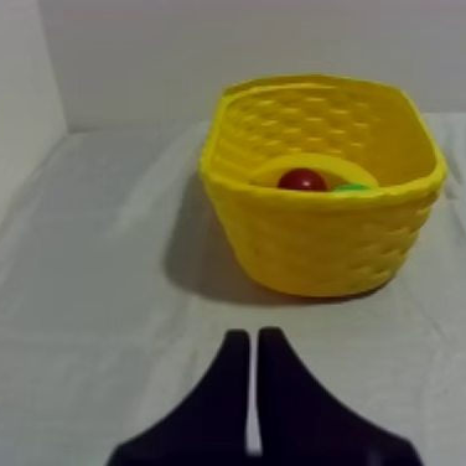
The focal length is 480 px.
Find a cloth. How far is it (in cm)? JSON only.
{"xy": [98, 301], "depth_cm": 41.9}
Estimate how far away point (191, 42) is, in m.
0.636
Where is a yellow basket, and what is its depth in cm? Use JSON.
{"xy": [321, 243], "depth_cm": 34.5}
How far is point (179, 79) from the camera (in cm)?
67.1
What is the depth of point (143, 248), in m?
0.473
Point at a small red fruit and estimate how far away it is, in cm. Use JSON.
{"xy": [300, 175], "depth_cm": 46.4}
